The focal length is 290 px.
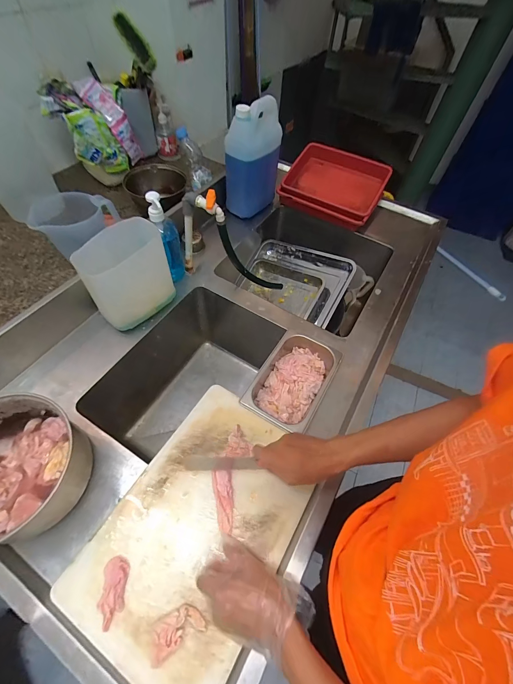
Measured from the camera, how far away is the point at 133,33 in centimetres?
82.3

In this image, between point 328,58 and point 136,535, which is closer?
point 136,535

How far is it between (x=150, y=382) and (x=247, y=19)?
61.37 inches

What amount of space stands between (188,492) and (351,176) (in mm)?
1187

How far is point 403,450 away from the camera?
17.22 inches

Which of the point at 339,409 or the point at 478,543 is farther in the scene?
the point at 339,409

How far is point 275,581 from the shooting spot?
0.42 m

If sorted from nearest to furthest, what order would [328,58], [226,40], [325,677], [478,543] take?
[478,543], [325,677], [226,40], [328,58]

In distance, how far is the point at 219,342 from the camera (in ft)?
3.43

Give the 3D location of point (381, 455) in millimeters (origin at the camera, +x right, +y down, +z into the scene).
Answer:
(193, 175, 447)

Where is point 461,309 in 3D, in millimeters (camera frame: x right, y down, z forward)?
(1332, -209, 1885)

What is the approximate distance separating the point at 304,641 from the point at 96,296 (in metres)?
0.72

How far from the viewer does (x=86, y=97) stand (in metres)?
0.89

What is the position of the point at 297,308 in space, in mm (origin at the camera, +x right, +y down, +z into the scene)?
(144, -117, 1028)

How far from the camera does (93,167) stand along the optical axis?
100.4 cm

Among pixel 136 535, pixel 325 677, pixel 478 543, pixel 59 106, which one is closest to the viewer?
pixel 478 543

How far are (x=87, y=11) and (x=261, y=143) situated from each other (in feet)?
2.57

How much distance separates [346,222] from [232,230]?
40.6cm

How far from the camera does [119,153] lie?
3.166 ft

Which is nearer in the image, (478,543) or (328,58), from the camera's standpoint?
(478,543)

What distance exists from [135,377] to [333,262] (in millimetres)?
758

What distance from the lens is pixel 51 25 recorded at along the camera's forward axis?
1003mm

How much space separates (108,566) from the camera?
482 millimetres
